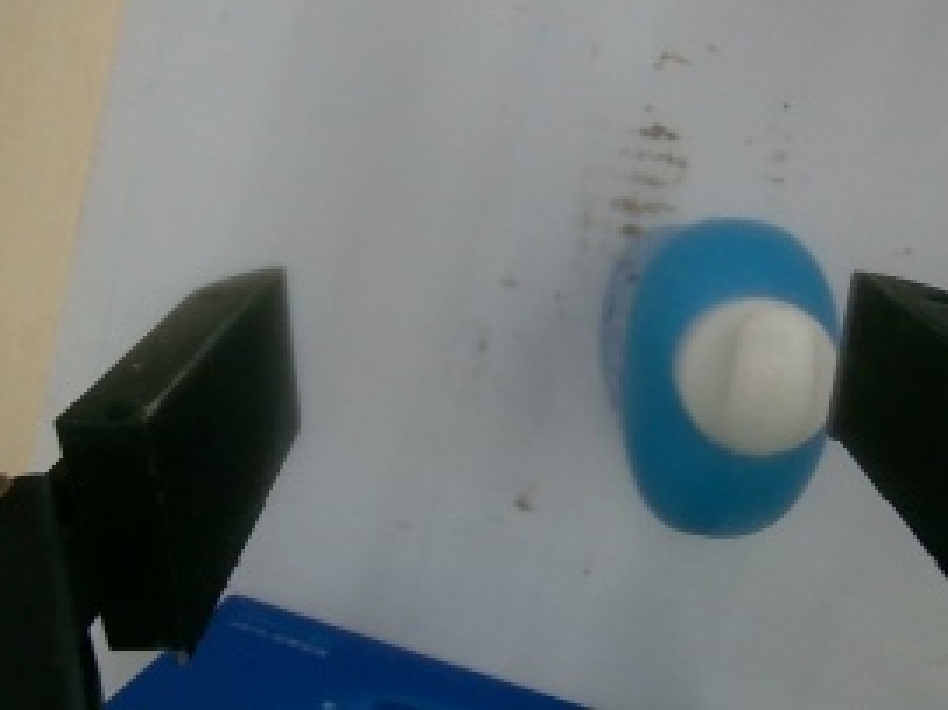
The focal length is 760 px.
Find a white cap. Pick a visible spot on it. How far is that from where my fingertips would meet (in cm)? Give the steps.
Where the fingertips would meet: at (559, 334), depth ≈ 11.2 cm
White cap: at (753, 358), depth ≈ 15.0 cm
Forward = object depth − fingertip depth = 15.0 − 11.2 = 3.8 cm
Right of the fingertips ≈ 4.2 cm
Down from the fingertips ≈ 0.7 cm
Total distance = √(forward² + right² + down²) = √(3.8² + 4.2² + 0.7²) = 5.7 cm
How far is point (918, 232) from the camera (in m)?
0.33
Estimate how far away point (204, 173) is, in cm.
36.2
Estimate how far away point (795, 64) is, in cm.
33.3
